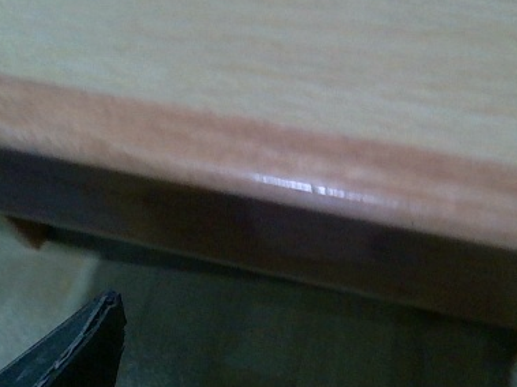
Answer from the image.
1. How far does the hand need to go straight ahead to be even with the pale wooden board near [298, 33]? Tell me briefly.
Approx. 4.2 in.
2. Alignment to the pale wooden board near [298, 33], two components please: lateral and vertical. Tell me briefly.
About 0.3 in left and 1.0 in up.
